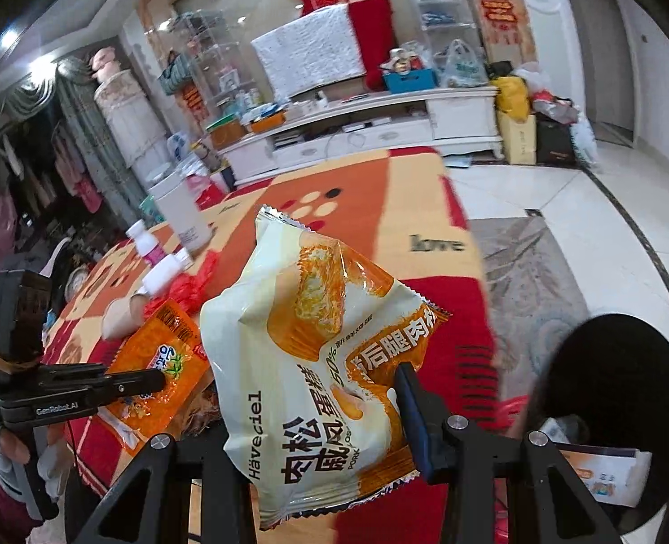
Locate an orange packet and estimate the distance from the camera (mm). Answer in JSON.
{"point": [170, 354], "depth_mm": 180}

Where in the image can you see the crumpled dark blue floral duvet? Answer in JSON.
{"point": null}

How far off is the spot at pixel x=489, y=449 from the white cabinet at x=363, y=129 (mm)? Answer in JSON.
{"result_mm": 1784}

